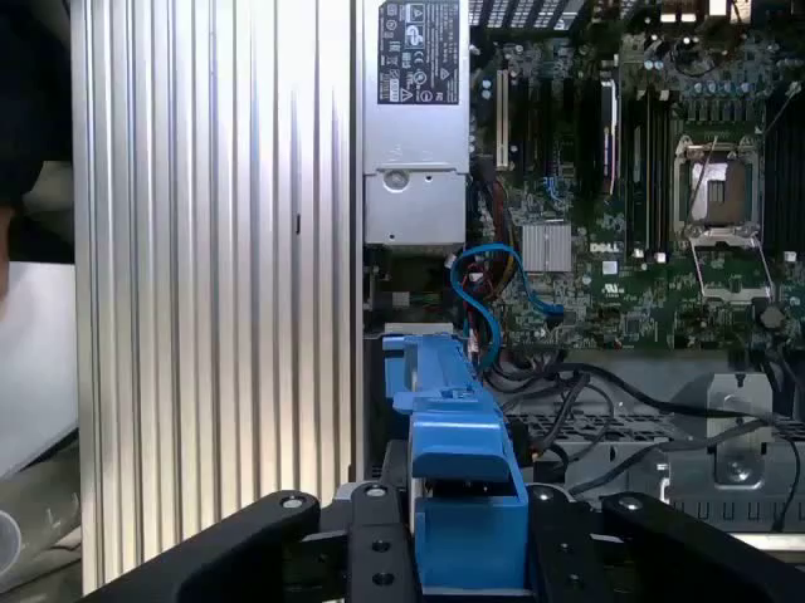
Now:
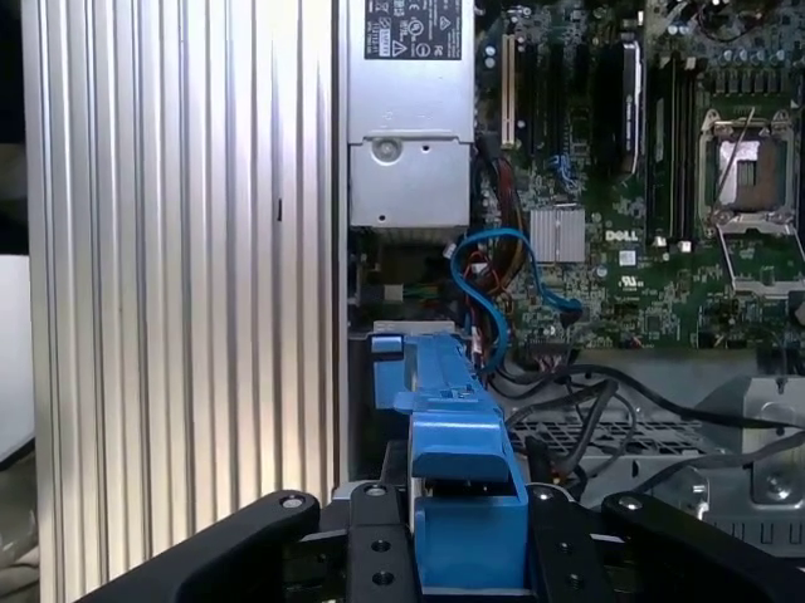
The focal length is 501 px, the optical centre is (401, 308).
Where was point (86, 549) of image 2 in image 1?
[124, 528]
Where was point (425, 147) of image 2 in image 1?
[428, 177]
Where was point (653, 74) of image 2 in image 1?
[631, 105]
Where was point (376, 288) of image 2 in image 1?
[386, 294]
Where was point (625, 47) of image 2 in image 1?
[603, 84]
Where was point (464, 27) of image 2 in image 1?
[461, 76]
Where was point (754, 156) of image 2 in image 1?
[722, 176]
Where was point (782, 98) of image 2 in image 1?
[748, 125]
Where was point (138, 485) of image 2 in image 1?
[171, 471]
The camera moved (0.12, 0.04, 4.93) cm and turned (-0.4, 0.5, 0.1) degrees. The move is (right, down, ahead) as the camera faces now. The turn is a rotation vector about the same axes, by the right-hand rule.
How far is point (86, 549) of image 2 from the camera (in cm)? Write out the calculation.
In image 1: (124, 528)
Lens distortion: small
Without the rotation = (124, 528) rotated by (0.4, -0.5, -0.1) degrees = (120, 525)
Shift in x = 120 - 86 = 34 px
Pixels from centre = 120 - 401 = -281 px
Depth = (focal length · move right - pixels from centre · move ahead) / shift = (501 · 0.12 - (-281) · 4.93) / 34 = (60.12 - (-1385.33)) / 34 = 1445.45 / 34 = 42.5 cm
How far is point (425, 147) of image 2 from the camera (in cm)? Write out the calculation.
In image 1: (428, 177)
Lens distortion: small
Without the rotation = (428, 177) rotated by (0.4, -0.5, -0.1) degrees = (423, 173)
Shift in y = 173 - 147 = 26 px
Pixels from centre = 173 - 308 = -135 px
Depth = (focal length · move down - pixels from centre · move ahead) / shift = (501 · 0.04 - (-135) · 4.93) / 26 = (20.04 - (-665.55)) / 26 = 685.59 / 26 = 26.4 cm
